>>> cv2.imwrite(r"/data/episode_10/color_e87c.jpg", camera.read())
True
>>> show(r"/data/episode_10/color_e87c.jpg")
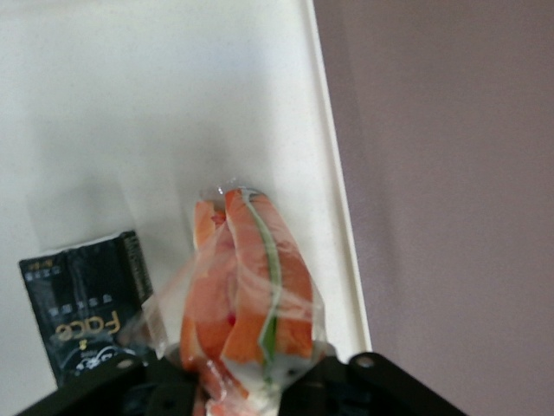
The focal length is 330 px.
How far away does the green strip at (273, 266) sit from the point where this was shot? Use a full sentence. The range from the camera to the green strip at (273, 266) is 119 millimetres.
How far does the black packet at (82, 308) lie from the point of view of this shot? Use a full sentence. From the viewpoint of this photo, the black packet at (82, 308) is 166 millimetres away.
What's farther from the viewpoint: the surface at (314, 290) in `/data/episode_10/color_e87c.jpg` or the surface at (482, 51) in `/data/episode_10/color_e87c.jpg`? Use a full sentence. Comparing the surface at (482, 51) in `/data/episode_10/color_e87c.jpg` and the surface at (314, 290) in `/data/episode_10/color_e87c.jpg`, the more distant object is the surface at (482, 51) in `/data/episode_10/color_e87c.jpg`.
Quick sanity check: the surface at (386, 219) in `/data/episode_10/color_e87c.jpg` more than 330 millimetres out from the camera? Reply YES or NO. NO
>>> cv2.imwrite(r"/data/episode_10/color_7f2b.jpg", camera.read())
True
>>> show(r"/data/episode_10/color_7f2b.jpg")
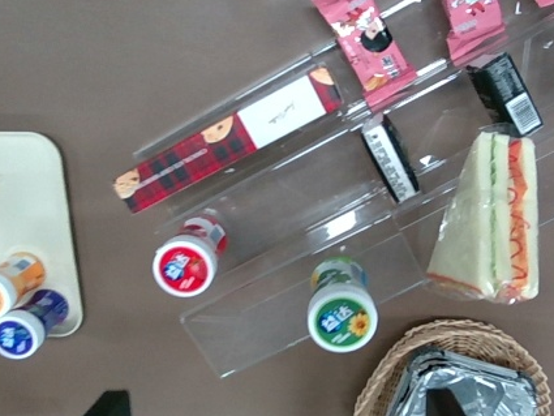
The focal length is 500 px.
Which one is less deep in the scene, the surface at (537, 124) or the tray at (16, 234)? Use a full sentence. Looking at the surface at (537, 124) and the tray at (16, 234), the camera sits closer to the surface at (537, 124).
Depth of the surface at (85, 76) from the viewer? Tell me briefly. The depth of the surface at (85, 76) is 594 millimetres.
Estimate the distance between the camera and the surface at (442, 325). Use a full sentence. The surface at (442, 325) appears at a camera distance of 605 millimetres.
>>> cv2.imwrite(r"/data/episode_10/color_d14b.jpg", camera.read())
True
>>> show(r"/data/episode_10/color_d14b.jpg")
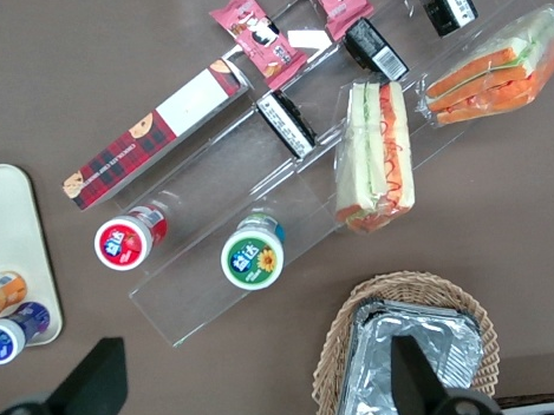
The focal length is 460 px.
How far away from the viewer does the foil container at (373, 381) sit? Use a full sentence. The foil container at (373, 381) has a depth from the camera of 603 millimetres.
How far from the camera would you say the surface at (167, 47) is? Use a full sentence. The distance from the camera to the surface at (167, 47) is 601 millimetres.
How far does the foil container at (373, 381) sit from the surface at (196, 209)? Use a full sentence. Between the surface at (196, 209) and the foil container at (373, 381), the distance is 330 millimetres.
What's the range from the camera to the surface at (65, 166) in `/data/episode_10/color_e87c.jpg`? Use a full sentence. The depth at the surface at (65, 166) in `/data/episode_10/color_e87c.jpg` is 188 millimetres.
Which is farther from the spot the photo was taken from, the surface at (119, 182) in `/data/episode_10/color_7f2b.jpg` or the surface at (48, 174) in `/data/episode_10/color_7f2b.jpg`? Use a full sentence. Ranking the surface at (119, 182) in `/data/episode_10/color_7f2b.jpg` and the surface at (48, 174) in `/data/episode_10/color_7f2b.jpg` by depth, the farther comes out as the surface at (48, 174) in `/data/episode_10/color_7f2b.jpg`.
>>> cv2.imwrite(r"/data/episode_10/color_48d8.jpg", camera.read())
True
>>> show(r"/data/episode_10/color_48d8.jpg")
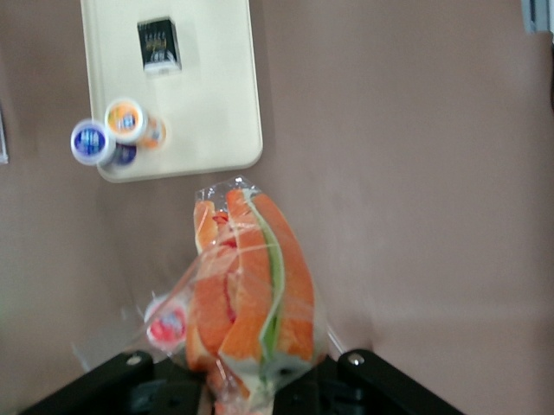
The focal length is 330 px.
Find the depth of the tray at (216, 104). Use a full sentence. The tray at (216, 104) has a depth from the camera of 522 millimetres.
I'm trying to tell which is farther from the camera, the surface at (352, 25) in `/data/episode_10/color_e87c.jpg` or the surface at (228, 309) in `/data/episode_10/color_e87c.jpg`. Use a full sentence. From the camera's viewpoint, the farther of the surface at (352, 25) in `/data/episode_10/color_e87c.jpg` and the surface at (228, 309) in `/data/episode_10/color_e87c.jpg` is the surface at (352, 25) in `/data/episode_10/color_e87c.jpg`.
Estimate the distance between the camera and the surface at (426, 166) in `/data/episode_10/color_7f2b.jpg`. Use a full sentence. The distance from the camera to the surface at (426, 166) in `/data/episode_10/color_7f2b.jpg` is 569 millimetres.
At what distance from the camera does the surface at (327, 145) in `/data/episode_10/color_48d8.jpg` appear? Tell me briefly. The surface at (327, 145) in `/data/episode_10/color_48d8.jpg` sits 515 millimetres from the camera.
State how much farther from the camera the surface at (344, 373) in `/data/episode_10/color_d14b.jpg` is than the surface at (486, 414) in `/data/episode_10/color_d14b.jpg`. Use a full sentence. The depth of the surface at (344, 373) in `/data/episode_10/color_d14b.jpg` minus the depth of the surface at (486, 414) in `/data/episode_10/color_d14b.jpg` comes out to 502 millimetres.
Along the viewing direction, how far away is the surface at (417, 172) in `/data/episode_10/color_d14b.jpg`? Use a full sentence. The surface at (417, 172) in `/data/episode_10/color_d14b.jpg` appears at a camera distance of 612 millimetres.
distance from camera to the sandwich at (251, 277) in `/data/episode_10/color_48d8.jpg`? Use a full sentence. The camera is separated from the sandwich at (251, 277) in `/data/episode_10/color_48d8.jpg` by 120 millimetres.
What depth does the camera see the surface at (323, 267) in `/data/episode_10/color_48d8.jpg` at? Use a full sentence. The surface at (323, 267) in `/data/episode_10/color_48d8.jpg` lies at roughly 516 millimetres from the camera.
